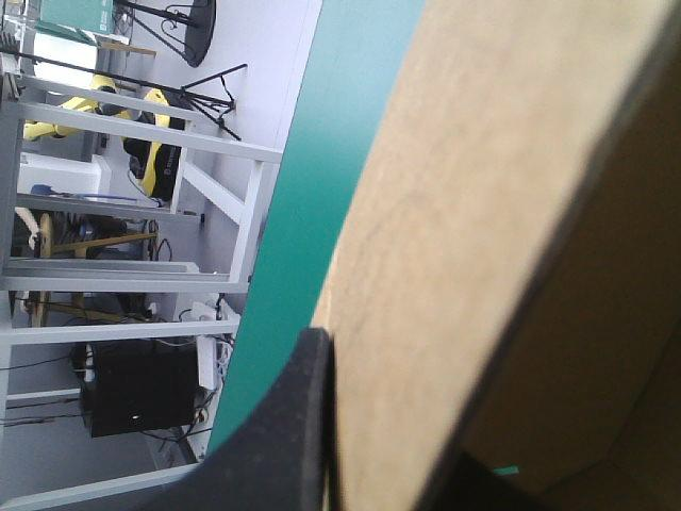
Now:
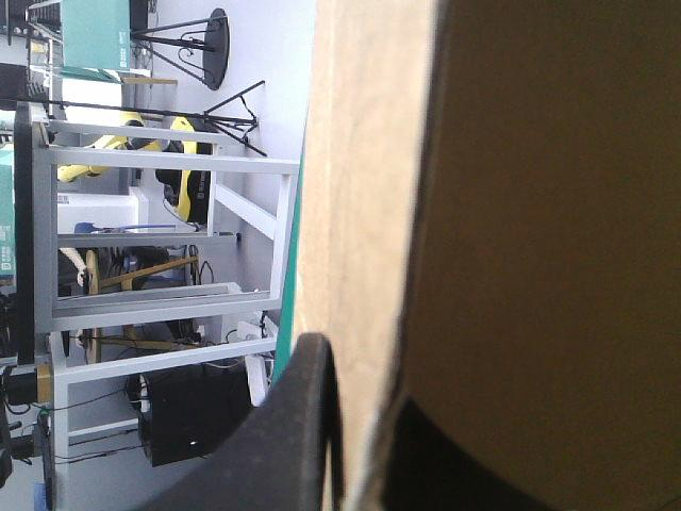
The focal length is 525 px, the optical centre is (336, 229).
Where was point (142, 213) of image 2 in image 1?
[103, 182]
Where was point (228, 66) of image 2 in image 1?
[211, 45]
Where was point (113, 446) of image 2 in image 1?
[51, 413]
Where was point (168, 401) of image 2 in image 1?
[114, 373]
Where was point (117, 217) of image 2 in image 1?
[77, 184]
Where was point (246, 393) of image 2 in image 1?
[194, 373]
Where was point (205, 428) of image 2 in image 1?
[148, 404]
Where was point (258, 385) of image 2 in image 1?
[207, 366]
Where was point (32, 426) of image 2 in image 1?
out of view
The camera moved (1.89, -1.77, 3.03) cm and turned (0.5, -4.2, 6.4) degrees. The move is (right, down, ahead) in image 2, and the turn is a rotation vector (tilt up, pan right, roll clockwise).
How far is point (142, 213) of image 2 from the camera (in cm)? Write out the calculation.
Same point in image 1: (103, 182)
Lens distortion: small
Without the rotation = (103, 182) rotated by (-0.5, 4.2, -6.4) degrees = (144, 211)
Disparity in x = 144 - 142 = 2 px, too small to triangulate
Depth ≈ 434.7 cm
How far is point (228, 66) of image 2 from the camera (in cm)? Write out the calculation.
Same point in image 1: (211, 45)
Lens distortion: small
Without the rotation = (211, 45) rotated by (-0.5, 4.2, -6.4) degrees = (232, 66)
Disparity in x = 232 - 228 = 4 px, too small to triangulate
Depth ≈ 304.6 cm
